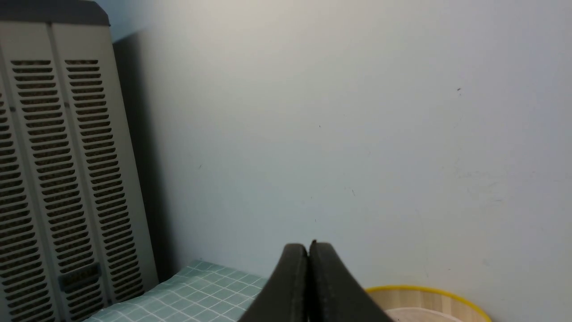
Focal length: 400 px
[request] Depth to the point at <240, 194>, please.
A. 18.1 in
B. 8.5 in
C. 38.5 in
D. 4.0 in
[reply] C
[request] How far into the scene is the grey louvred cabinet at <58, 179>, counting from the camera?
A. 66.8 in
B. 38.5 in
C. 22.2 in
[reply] B
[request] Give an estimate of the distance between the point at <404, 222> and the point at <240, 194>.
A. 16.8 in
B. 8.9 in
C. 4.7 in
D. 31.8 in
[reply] A
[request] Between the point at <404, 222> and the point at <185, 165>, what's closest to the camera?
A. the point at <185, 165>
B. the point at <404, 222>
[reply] B
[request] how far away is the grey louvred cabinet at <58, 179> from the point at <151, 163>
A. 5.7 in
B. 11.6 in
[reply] B
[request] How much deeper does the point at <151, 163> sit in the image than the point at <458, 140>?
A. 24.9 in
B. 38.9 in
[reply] A
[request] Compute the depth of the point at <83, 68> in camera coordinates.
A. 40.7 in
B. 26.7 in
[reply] A
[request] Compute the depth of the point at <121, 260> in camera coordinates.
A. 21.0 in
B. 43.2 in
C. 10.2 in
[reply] B
